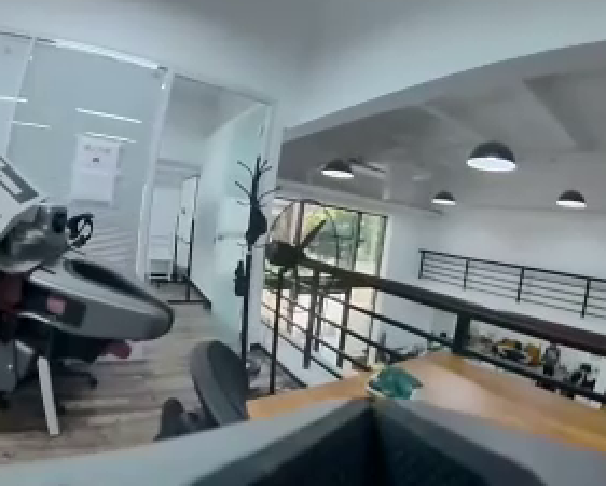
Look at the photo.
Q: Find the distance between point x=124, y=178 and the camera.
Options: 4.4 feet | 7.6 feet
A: 7.6 feet
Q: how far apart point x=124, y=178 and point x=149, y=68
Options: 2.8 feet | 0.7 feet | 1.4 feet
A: 2.8 feet
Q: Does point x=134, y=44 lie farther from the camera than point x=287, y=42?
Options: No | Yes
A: No
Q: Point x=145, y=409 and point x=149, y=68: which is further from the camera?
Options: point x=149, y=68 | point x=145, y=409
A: point x=149, y=68
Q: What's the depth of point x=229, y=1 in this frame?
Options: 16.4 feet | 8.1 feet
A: 8.1 feet
